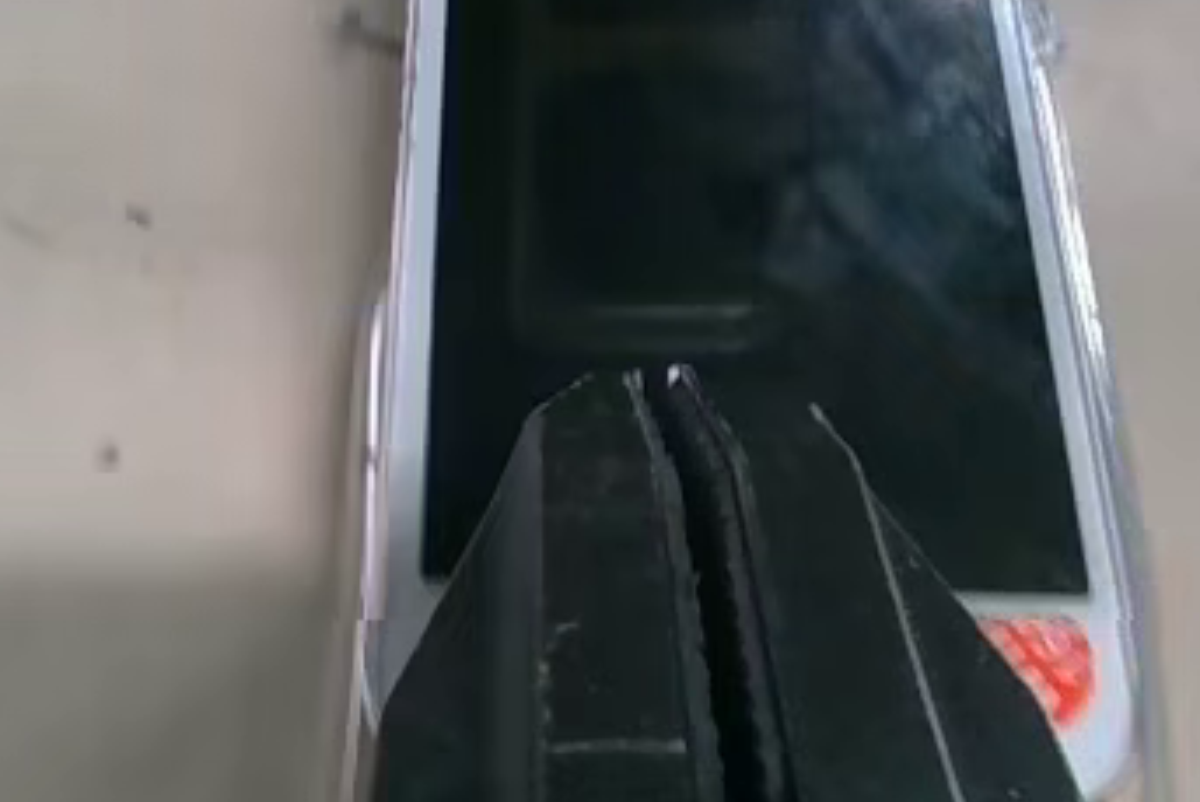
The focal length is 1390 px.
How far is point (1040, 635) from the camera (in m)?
0.10
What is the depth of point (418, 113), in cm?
11.8
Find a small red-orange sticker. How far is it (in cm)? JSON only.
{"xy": [1054, 656], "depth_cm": 9.6}
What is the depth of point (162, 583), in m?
0.11
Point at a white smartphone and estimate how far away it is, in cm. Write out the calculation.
Position in the image: (732, 124)
Opposite edges: (399, 198), (1074, 230)
Size in pixels = √((1074 − 399)² + (230 − 198)²) = 676 px
Physical size ≈ 5.6 cm
Distance from the camera = focal length × physical size ÷ size in pixels = 1390 × 5.6 ÷ 676 = 11.5 cm
